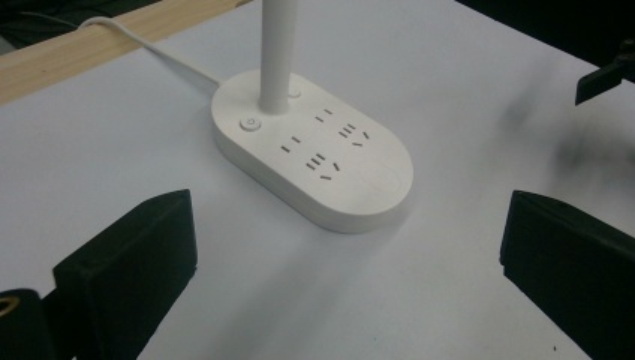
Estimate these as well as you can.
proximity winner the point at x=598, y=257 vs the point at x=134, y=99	the point at x=598, y=257
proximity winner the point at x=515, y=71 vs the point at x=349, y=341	the point at x=349, y=341
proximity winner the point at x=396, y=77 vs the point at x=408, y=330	the point at x=408, y=330
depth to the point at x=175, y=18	403 millimeters
